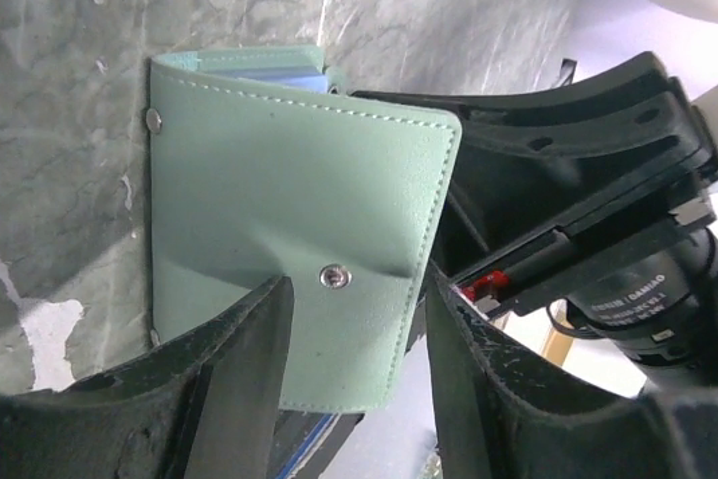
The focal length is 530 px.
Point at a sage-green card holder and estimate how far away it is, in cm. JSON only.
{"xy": [316, 188], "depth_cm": 14.2}
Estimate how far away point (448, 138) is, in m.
0.144
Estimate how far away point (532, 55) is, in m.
0.480
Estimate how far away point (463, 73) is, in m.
0.340
